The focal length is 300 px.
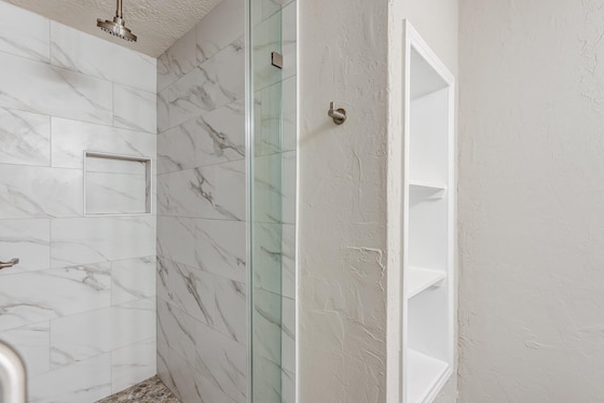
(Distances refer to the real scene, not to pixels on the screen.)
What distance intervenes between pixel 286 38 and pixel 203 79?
1.80ft

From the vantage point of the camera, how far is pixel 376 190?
0.74 meters

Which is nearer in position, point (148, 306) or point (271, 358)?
point (271, 358)

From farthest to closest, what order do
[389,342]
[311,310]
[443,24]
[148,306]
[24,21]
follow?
[148,306]
[24,21]
[443,24]
[311,310]
[389,342]

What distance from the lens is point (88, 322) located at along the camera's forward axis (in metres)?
1.43

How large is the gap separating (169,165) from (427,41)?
128 cm

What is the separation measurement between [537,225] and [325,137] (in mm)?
776

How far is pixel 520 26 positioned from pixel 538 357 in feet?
3.66

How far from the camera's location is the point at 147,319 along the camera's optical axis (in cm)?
162

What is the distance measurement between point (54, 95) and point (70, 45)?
10.0 inches

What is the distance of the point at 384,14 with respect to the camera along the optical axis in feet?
2.40

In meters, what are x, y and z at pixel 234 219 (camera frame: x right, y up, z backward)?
(-0.26, -0.07, -1.17)

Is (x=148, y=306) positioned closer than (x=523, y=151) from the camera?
No

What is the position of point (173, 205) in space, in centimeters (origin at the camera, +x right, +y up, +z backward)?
(-66, -2, -153)

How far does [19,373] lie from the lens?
0.85ft

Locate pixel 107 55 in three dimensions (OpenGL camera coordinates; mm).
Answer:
(-971, 727, -1523)

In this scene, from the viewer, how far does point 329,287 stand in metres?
0.84

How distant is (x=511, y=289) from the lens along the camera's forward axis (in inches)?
40.3

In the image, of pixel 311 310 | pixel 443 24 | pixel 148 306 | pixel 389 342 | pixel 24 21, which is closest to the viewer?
pixel 389 342

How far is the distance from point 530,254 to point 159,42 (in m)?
1.87

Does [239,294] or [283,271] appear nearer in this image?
[283,271]

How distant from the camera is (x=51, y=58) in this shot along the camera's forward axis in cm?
137

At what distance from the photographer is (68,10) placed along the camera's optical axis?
130 cm
